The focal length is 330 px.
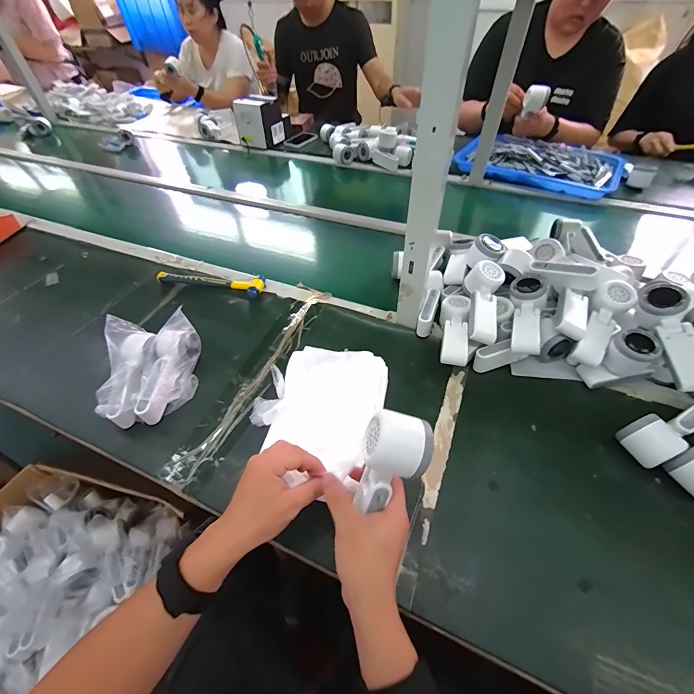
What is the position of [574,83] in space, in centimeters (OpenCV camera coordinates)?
(82.1, -95.2, 120.5)

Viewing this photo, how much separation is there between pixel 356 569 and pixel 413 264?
41.5cm

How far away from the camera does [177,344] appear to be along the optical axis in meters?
0.556

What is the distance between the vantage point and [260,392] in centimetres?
55.4

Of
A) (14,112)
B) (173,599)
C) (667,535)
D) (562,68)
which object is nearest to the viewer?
(173,599)

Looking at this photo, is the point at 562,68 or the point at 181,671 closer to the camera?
the point at 181,671

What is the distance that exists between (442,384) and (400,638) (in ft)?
1.136

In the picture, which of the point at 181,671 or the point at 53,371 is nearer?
the point at 181,671

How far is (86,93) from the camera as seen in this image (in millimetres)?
1595

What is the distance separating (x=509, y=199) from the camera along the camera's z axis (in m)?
1.038

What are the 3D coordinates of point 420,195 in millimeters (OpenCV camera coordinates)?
(101, -205, 453)

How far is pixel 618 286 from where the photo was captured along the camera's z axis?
548 mm

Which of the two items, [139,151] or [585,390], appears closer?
[585,390]

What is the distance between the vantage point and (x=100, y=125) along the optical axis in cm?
152.9

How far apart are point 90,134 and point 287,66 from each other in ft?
3.201

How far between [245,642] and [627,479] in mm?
590

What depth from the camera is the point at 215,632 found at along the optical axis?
498mm

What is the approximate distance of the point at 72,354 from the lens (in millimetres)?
634

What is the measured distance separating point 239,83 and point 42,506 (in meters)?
1.899

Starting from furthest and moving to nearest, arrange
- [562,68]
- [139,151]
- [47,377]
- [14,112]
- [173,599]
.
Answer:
[14,112] → [139,151] → [562,68] → [47,377] → [173,599]

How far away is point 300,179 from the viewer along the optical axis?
265.9 centimetres

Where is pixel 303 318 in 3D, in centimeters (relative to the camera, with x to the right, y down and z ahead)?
(-8.4, -5.6, 65.1)

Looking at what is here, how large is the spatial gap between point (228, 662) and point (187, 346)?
1.554 ft
